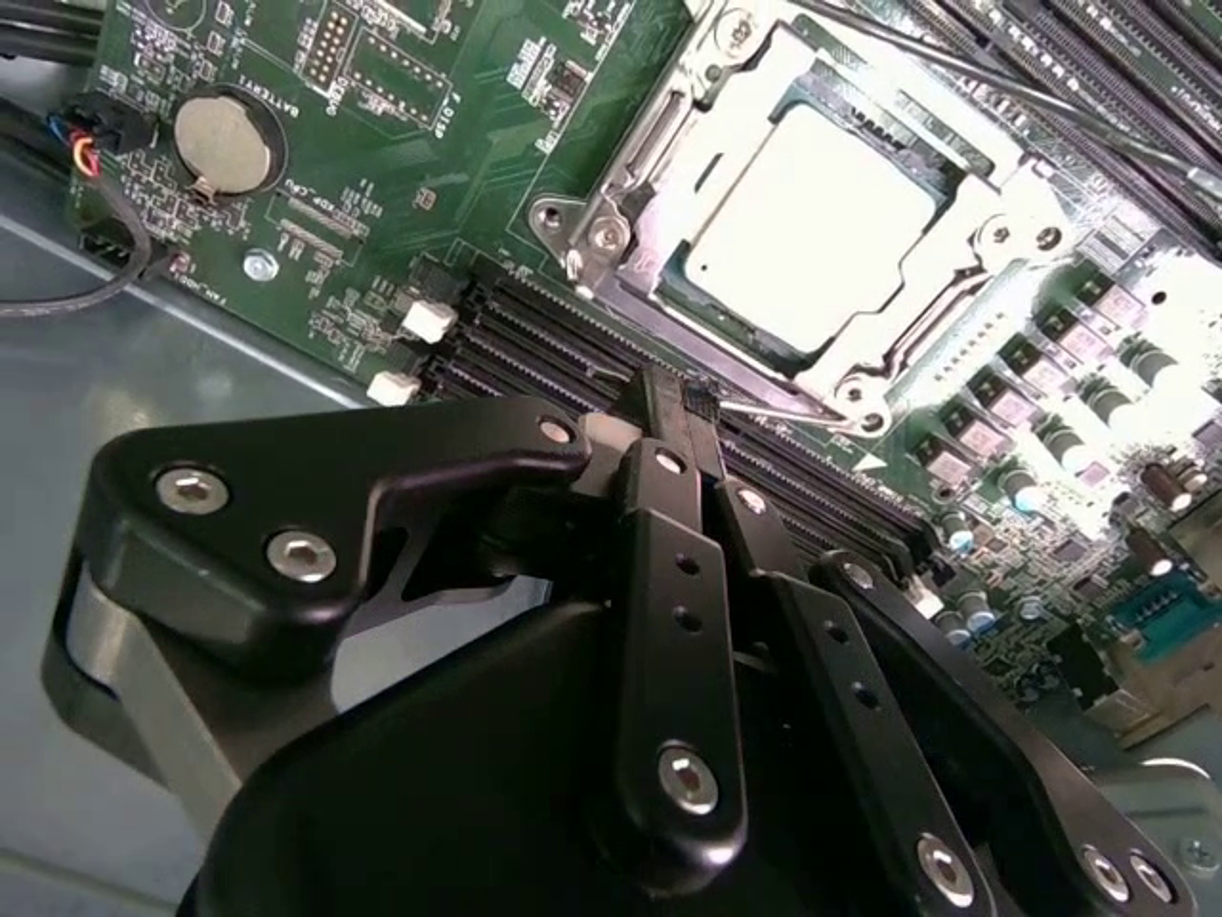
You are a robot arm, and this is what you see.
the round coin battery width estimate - 0.024 m
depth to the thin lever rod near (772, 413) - 0.191 m
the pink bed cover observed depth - No pink bed cover in view
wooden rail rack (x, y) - Not visible
